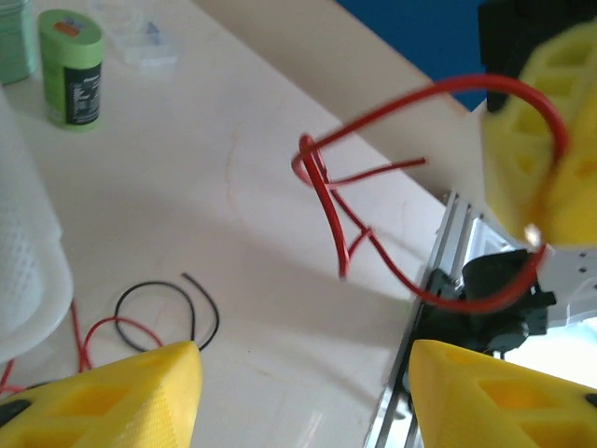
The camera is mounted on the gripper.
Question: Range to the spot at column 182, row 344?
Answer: 3.5 in.

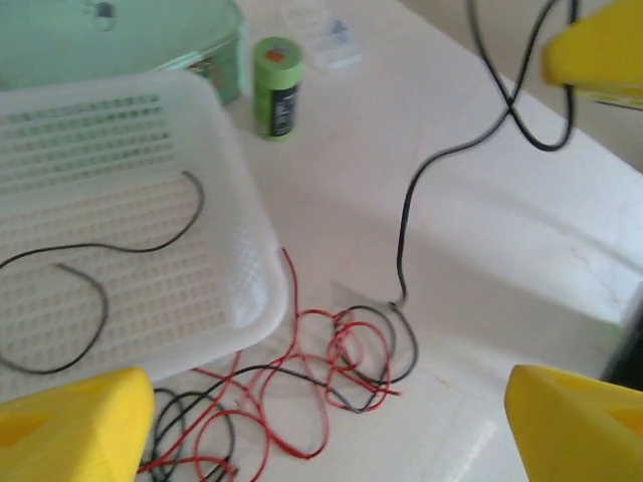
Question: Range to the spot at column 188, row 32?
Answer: 16.2 in.

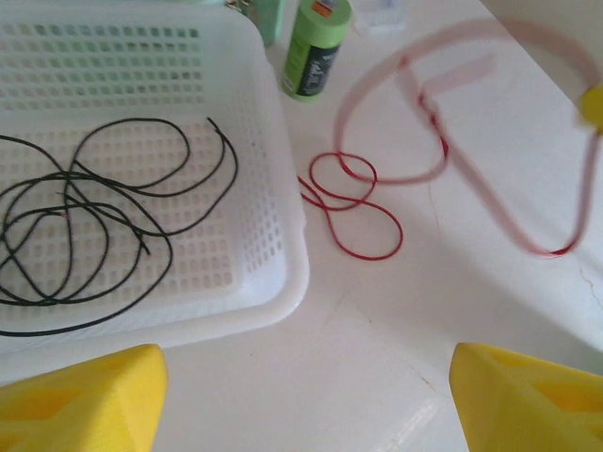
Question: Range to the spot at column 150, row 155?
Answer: 14.1 in.

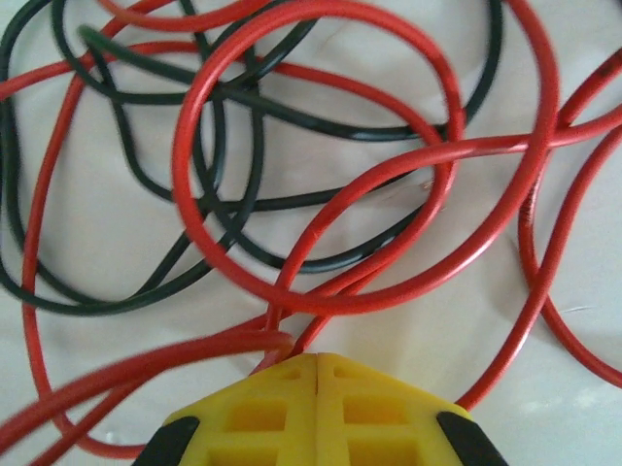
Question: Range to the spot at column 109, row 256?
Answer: 4.4 in.

